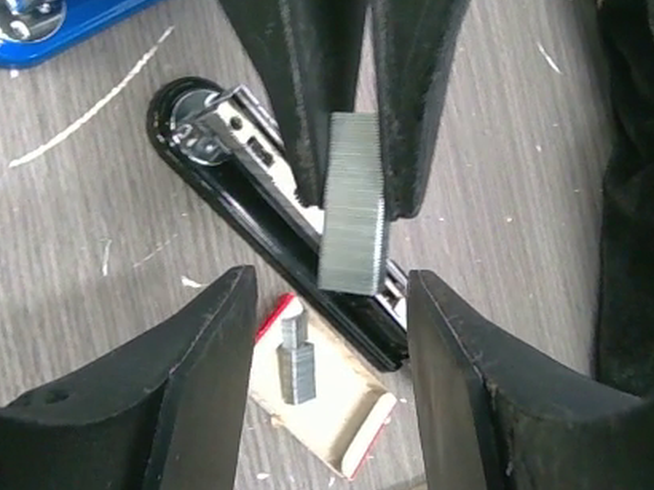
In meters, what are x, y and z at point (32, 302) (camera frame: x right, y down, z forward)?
(-0.094, 0.018, 0.203)

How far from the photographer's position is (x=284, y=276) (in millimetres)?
256

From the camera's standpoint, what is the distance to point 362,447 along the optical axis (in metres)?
0.260

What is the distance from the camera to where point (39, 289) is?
0.204 m

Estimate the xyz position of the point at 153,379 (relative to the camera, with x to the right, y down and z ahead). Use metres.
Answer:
(-0.023, 0.017, 0.083)

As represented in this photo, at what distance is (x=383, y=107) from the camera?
0.110m

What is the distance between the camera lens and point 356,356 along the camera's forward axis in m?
0.277

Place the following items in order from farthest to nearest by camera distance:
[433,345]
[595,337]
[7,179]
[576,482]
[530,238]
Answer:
[595,337], [530,238], [7,179], [433,345], [576,482]

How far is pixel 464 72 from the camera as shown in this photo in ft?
1.093

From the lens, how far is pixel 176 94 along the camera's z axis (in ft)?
0.750

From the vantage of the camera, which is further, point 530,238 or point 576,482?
point 530,238

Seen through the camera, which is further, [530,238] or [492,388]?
[530,238]

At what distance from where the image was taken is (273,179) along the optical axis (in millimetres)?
225

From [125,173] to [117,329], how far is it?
55mm

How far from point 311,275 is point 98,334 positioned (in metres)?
0.082

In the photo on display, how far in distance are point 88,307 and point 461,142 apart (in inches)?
8.01

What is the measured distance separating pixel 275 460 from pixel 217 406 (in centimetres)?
15.5

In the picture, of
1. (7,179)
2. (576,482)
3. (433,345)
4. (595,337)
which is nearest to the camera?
(576,482)

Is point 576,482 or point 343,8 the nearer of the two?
point 576,482

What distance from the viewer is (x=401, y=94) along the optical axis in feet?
0.351

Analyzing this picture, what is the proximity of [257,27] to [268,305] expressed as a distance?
0.157 meters

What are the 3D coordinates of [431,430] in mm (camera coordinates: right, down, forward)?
(18, 32, 112)

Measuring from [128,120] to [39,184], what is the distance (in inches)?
1.53
